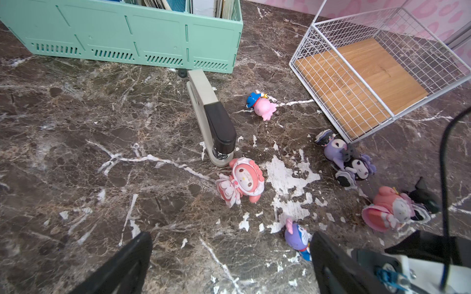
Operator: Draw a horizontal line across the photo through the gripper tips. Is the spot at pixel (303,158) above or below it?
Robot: In the photo, the spot at pixel (303,158) is above the gripper tips.
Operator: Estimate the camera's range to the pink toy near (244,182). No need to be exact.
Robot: Relative to the camera, the pink toy near (244,182) sits at a depth of 207mm.
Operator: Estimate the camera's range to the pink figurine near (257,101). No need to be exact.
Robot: Relative to the camera, the pink figurine near (257,101) sits at a depth of 280mm.
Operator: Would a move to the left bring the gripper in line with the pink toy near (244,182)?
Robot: No
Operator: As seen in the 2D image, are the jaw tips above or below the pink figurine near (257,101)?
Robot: The jaw tips appear below the pink figurine near (257,101) in the 2D image.
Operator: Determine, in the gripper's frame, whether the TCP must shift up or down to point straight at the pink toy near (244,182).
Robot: In the end effector's frame, pointing straight at the pink toy near (244,182) requires the gripper to move down.
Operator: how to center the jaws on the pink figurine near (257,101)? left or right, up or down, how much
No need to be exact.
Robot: The horizontal and vertical correction to target the pink figurine near (257,101) is 46mm right and 25mm up.
